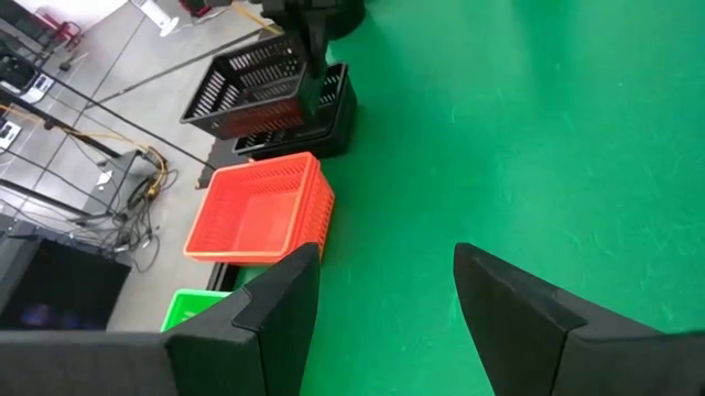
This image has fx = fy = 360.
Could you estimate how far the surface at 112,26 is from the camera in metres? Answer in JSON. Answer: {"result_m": 5.09}
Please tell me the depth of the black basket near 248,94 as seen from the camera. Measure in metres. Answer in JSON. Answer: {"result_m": 0.48}
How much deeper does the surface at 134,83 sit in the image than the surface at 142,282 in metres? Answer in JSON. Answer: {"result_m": 1.65}
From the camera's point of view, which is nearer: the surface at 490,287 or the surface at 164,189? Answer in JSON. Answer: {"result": "surface at 490,287"}
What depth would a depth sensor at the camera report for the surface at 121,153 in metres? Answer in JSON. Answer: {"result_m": 2.72}
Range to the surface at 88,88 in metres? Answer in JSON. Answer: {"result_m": 4.20}
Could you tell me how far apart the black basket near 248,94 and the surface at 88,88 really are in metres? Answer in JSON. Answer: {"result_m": 4.94}
